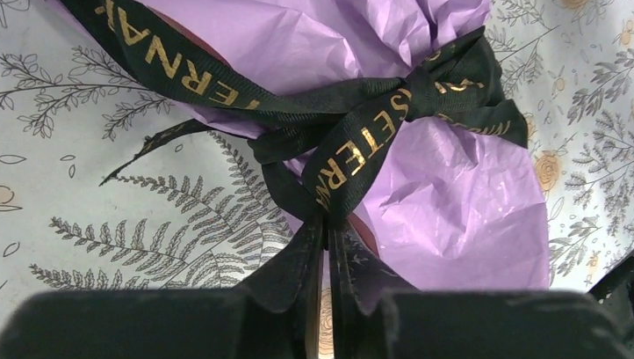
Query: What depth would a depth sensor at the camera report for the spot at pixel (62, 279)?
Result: 15.9 centimeters.
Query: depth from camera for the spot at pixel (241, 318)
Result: 3.5 centimeters.
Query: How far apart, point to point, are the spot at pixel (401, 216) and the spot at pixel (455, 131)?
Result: 5.0 centimeters.
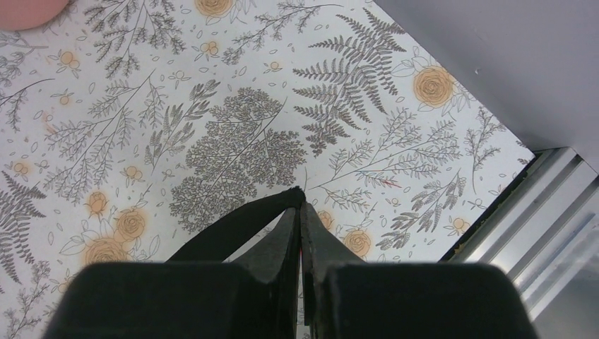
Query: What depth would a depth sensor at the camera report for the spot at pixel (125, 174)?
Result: 29.6 centimeters.
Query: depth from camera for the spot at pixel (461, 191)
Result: 30.2 centimeters.
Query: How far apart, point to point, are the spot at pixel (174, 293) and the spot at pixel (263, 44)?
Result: 30.7 centimeters.
